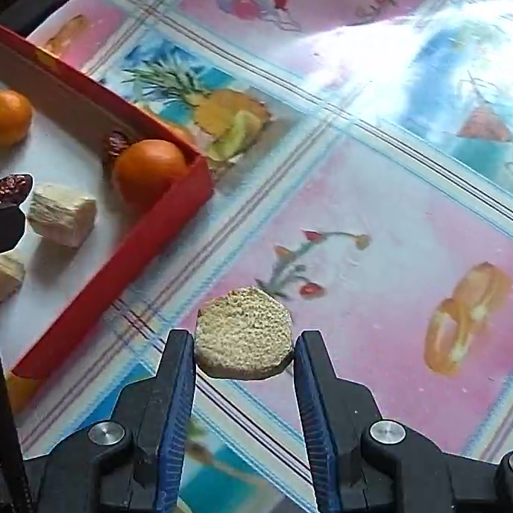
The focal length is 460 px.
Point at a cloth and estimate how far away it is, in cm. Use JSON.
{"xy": [457, 118], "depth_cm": 21.8}
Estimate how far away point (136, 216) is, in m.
0.218
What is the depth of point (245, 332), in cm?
12.0
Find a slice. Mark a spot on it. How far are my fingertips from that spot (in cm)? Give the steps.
Where the fingertips would meet: pixel (240, 356), depth ≈ 12.9 cm
Slice: pixel (244, 335), depth ≈ 11.9 cm
Forward = object depth - fingertip depth = 11.9 - 12.9 = -1.0 cm
Right of the fingertips ≈ 0.1 cm
Down from the fingertips ≈ -0.9 cm
Total distance = √(forward² + right² + down²) = √((-1.0)² + 0.1² + (-0.9)²) = 1.3 cm
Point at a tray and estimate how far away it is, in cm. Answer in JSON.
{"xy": [159, 215], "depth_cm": 19.2}
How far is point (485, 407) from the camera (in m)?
0.155
